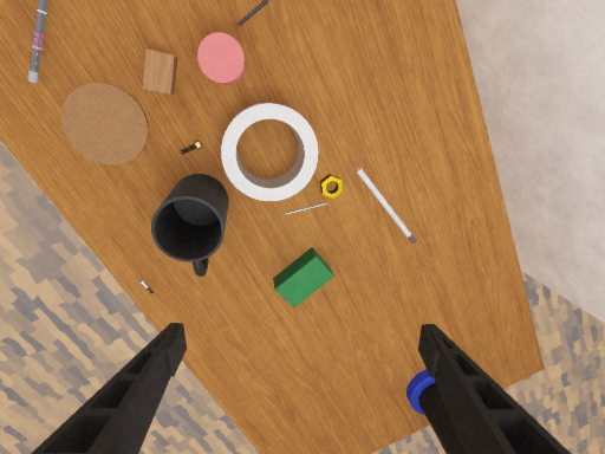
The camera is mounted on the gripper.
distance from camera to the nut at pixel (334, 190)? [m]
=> 0.452 metres.
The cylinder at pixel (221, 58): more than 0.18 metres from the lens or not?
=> Yep.
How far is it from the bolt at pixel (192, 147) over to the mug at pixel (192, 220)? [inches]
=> 3.6 inches.
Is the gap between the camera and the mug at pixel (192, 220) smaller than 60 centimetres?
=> Yep.
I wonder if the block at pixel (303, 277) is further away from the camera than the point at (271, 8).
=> Yep.
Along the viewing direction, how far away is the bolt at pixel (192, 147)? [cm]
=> 40.6 centimetres.
